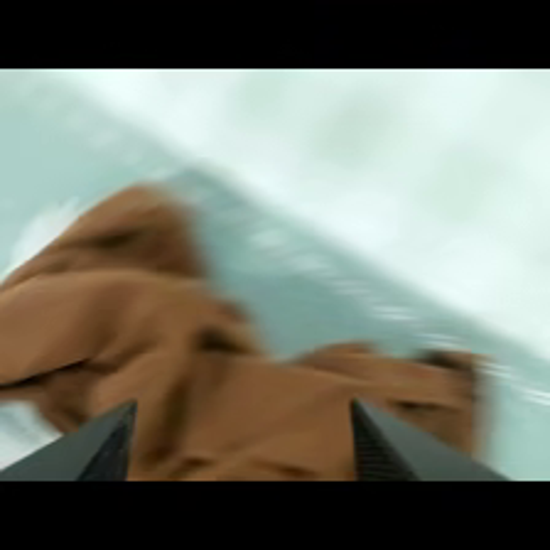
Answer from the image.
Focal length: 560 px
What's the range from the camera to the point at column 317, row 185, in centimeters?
35.7 centimeters
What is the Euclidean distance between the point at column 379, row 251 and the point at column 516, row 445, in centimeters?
13.4 centimeters
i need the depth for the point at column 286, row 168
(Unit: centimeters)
36.6 centimeters
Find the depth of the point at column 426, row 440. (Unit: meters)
0.157 meters
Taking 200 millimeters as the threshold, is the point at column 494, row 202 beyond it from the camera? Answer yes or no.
yes
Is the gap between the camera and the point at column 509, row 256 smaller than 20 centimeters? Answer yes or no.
no
